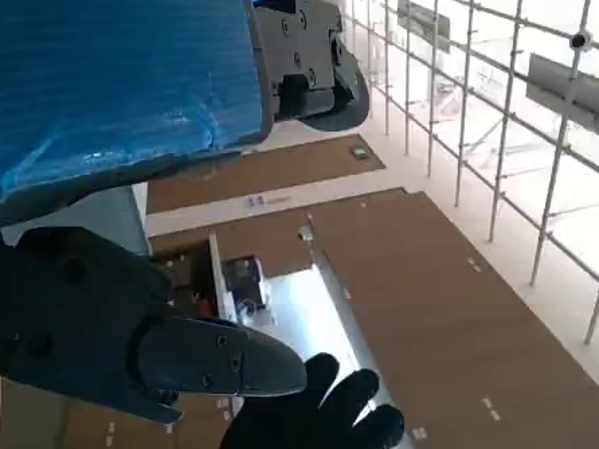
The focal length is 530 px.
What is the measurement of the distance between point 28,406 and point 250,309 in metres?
1.40

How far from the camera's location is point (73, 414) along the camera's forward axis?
8.648 ft

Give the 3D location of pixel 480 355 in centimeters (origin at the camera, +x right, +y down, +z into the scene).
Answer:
(92.2, 67.1, 267.5)

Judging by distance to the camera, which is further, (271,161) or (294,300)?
(271,161)

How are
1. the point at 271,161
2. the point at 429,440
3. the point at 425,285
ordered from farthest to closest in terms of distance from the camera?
the point at 271,161 → the point at 425,285 → the point at 429,440

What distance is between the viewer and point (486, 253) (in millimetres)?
3592

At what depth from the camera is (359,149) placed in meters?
5.06

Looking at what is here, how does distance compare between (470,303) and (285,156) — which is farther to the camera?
(285,156)

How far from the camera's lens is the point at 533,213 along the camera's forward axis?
3620 mm

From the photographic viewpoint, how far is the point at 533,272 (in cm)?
336.8

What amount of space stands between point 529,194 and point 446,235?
635 mm

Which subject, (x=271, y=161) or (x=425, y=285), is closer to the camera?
(x=425, y=285)

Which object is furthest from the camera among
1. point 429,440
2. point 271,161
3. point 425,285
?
point 271,161

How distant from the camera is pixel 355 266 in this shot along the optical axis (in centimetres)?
339.0

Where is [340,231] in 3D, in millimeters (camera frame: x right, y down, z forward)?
(286, 57, 3735)

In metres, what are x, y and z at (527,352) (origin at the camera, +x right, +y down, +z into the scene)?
(1.154, 0.652, 2.660)

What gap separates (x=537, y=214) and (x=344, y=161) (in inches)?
71.84

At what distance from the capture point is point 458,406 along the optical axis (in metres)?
2.42

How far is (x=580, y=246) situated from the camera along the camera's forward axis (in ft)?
10.59

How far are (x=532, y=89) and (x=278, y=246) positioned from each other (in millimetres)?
1939

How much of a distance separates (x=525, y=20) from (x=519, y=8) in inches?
3.54

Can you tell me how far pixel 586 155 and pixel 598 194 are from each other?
0.767ft

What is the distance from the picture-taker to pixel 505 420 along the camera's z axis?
2.33 m
